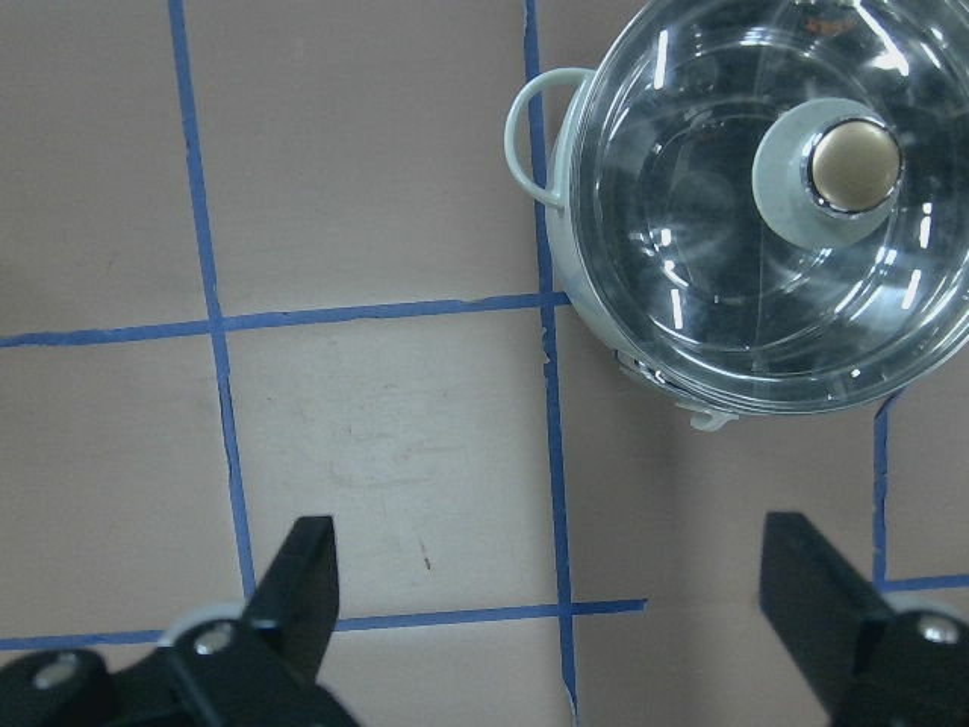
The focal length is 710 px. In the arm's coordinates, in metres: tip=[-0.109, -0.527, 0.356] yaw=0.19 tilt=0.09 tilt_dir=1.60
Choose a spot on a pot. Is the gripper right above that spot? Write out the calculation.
Pot: pixel (701, 276)
Going straight down, the gripper lands at: (517, 356)
Error right in the picture ≈ 0.110 m
Error up in the picture ≈ 0.056 m
Picture right, in the arm's axes = (cos(yaw), sin(yaw)) = (cos(0.19), sin(0.19)) = (0.982, 0.189)
Picture up, in the arm's axes = (-sin(yaw), cos(yaw)) = (-0.189, 0.982)
Move = error right × picture right + error up × picture up = 0.110 × (0.982, 0.189) + 0.056 × (-0.189, 0.982) = (0.097, 0.076) m
Goal = tip + move = (-0.109, -0.527) + (0.097, 0.076) = (-0.012, -0.451) m
Distance to move = √(0.097² + 0.076²) = 0.123 m
Lined up (within 0.02 m)? 0.123 ≥ 0.02, so no
